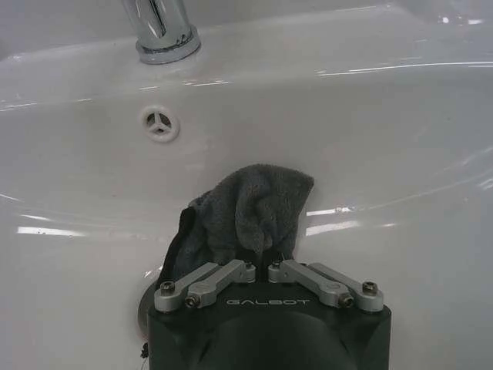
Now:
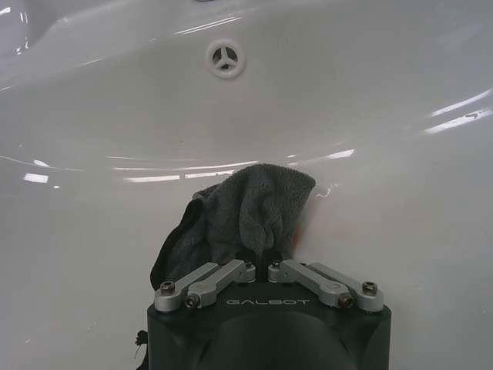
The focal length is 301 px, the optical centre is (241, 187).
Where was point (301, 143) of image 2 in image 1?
hidden
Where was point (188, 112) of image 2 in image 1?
[122, 167]
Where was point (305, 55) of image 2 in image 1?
[237, 131]
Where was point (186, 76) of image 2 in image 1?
[119, 134]
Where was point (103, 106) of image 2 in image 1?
[33, 151]
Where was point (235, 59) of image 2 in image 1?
[169, 125]
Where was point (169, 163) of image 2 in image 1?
[99, 215]
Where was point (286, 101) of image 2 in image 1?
[220, 171]
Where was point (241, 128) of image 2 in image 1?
[175, 190]
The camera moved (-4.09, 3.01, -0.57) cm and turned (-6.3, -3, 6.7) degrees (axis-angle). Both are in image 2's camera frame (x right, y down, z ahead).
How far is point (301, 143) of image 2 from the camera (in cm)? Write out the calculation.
Same point in image 1: hidden, so can't triangulate
Depth by eye ~ 24.3 cm
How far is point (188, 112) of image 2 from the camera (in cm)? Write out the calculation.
Same point in image 1: (122, 167)
Lens distortion: small
With the camera's turn undone = (122, 167) rotated by (6.3, 3, -6.7) degrees = (135, 147)
Parallax in x = 135 - 188 = -53 px
Pixels from centre = 135 - 241 = -106 px
Depth = (focal length * move right - pixels from centre * move ahead) / parallax = (301 * (-4.09) - (-106) * (-0.57)) / (-53) = (-1231.09 - 60.42) / (-53) = -1291.51 / (-53) = 24.4 cm
